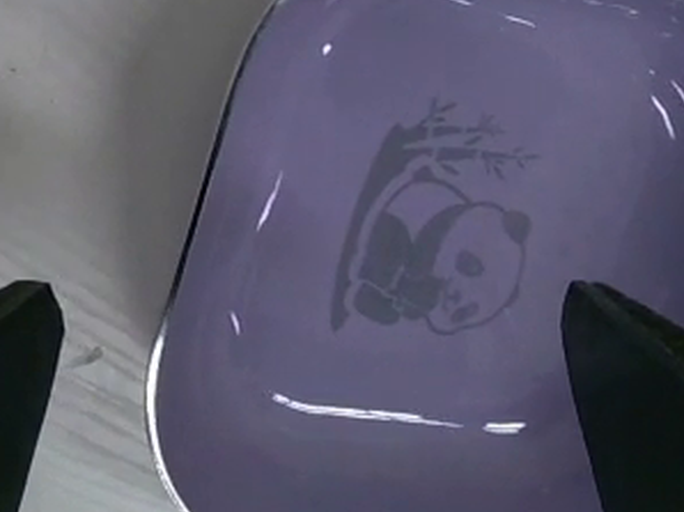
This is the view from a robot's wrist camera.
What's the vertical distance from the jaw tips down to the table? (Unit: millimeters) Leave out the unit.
49
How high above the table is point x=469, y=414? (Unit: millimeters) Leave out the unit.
0
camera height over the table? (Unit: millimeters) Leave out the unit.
180
